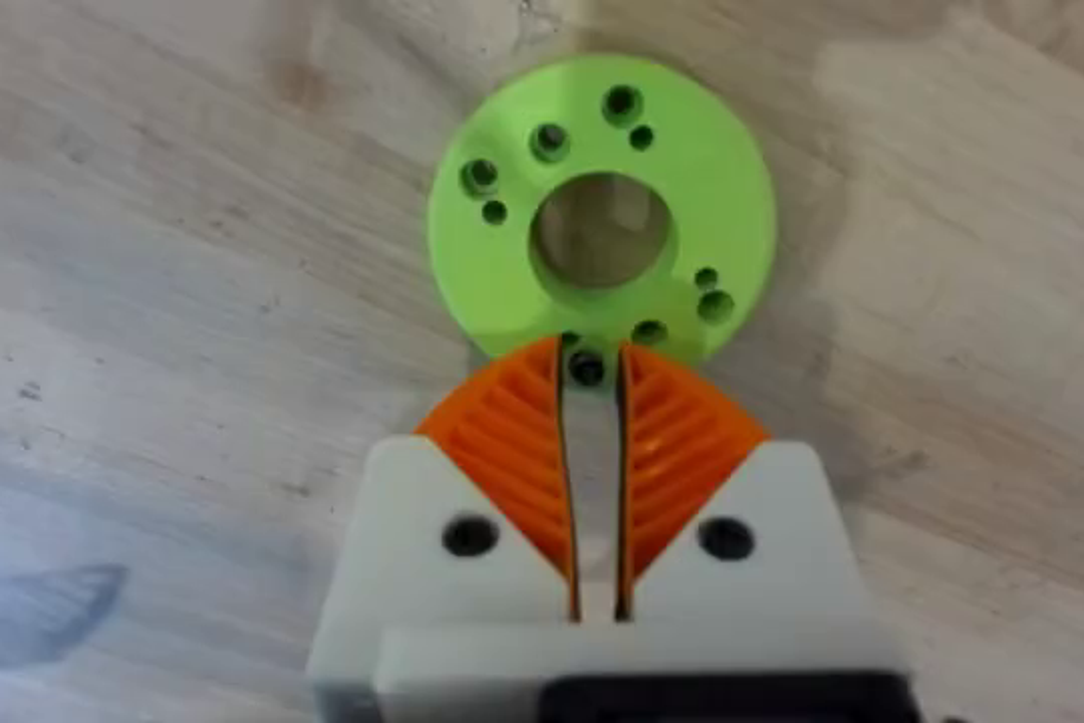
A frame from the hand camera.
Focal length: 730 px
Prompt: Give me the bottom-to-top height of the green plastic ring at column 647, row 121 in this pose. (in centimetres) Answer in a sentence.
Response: As it sits, the green plastic ring at column 647, row 121 is 2 cm tall.

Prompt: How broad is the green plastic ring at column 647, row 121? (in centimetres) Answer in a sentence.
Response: From the image, the width of the green plastic ring at column 647, row 121 is estimated at 9 cm.

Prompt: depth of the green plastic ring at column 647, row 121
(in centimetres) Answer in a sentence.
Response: The green plastic ring at column 647, row 121 has a depth from the camera of 18 cm.

